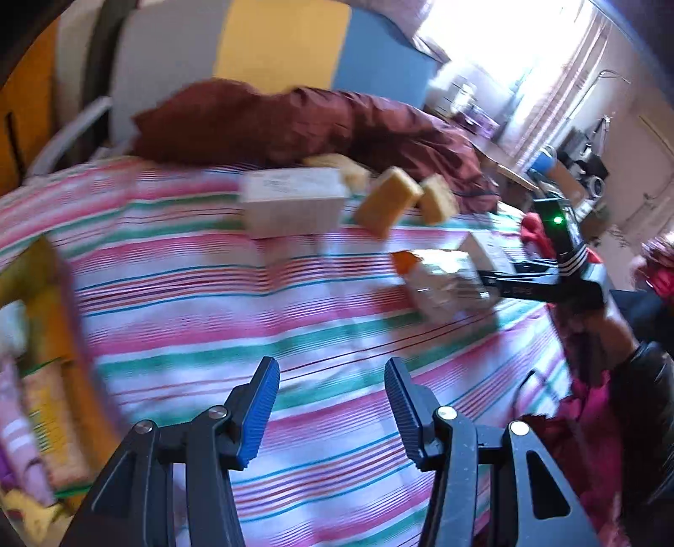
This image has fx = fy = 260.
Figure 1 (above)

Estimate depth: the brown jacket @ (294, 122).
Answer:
24.9 centimeters
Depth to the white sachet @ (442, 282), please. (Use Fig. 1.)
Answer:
23.5 centimeters
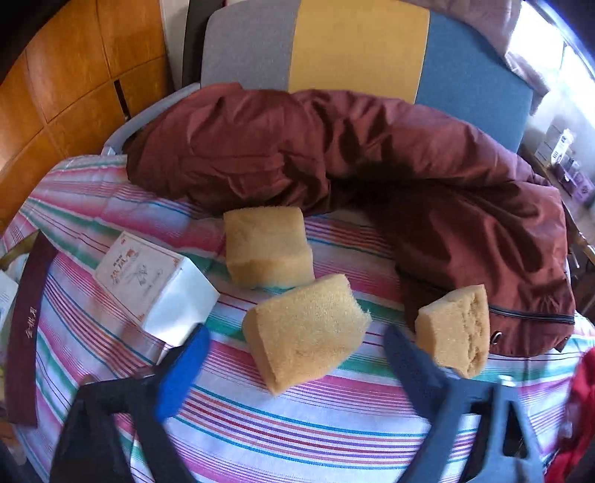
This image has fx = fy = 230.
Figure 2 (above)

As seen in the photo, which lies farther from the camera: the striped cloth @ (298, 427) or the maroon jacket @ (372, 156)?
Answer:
the maroon jacket
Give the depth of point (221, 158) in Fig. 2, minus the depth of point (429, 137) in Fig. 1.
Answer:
-20.8 centimeters
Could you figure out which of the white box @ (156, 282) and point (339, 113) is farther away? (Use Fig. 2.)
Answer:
point (339, 113)
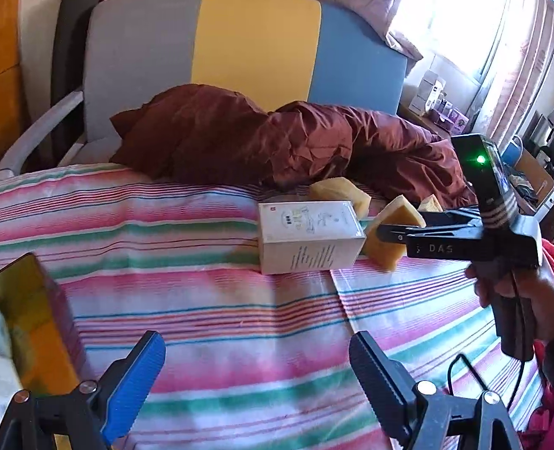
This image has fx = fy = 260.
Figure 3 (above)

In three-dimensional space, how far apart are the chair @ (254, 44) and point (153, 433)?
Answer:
89.1 centimeters
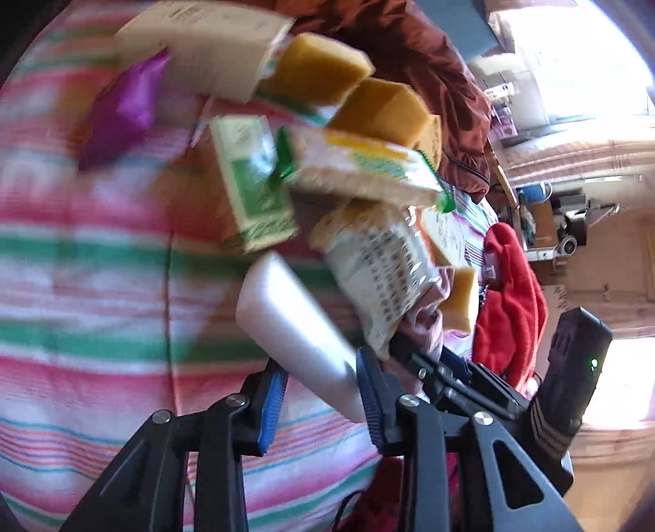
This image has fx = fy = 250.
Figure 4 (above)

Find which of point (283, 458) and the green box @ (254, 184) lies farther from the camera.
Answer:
point (283, 458)
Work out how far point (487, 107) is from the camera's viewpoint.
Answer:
24.3 centimeters
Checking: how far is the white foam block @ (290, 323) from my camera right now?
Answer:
9.3 centimeters
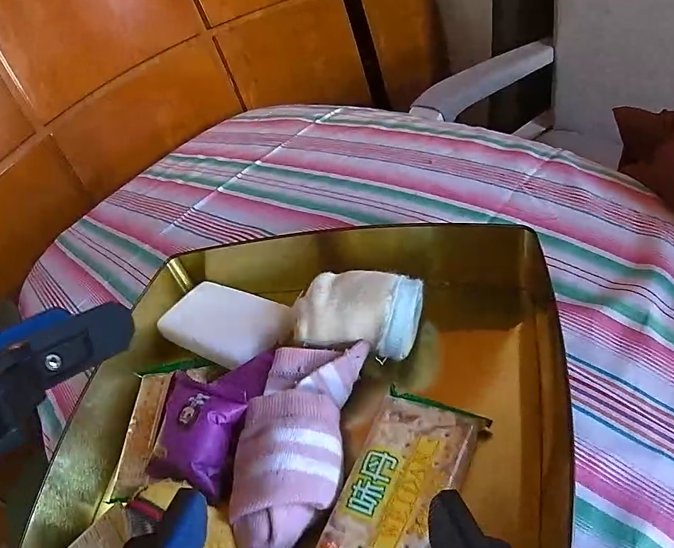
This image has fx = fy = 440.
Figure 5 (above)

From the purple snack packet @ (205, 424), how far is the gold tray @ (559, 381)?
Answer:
17.6 centimeters
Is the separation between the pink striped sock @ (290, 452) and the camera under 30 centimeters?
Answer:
yes
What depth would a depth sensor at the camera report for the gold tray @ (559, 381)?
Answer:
17.5 centimeters
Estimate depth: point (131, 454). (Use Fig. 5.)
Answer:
23.4 centimeters
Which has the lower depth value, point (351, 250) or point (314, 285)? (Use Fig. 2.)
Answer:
point (314, 285)
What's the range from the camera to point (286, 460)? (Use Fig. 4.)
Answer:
13.8 centimeters
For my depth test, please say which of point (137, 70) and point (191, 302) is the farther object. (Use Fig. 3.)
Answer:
point (137, 70)
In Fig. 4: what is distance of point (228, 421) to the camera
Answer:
6.5 centimeters
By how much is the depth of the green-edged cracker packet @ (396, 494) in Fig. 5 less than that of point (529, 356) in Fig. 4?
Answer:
15.8 centimeters
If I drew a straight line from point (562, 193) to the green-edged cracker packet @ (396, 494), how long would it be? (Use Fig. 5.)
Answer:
30.4 centimeters
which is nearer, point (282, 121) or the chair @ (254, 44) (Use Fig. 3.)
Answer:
point (282, 121)
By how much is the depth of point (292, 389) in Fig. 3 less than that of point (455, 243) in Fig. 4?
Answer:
3.4 centimeters
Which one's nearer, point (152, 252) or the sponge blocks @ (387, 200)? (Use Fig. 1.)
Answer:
point (152, 252)
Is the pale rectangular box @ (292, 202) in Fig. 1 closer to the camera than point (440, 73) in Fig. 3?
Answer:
yes
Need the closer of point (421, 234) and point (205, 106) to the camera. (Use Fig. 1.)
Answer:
point (205, 106)
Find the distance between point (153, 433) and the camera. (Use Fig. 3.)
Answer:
12.6 centimeters
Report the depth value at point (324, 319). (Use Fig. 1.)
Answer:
22.1 centimeters
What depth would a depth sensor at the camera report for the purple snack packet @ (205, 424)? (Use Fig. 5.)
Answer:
20.8 centimeters
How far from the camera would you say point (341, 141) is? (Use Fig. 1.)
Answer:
32.5 centimeters
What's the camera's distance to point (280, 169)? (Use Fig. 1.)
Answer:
23.6 centimeters
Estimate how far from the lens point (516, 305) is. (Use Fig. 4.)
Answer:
36.1 centimeters
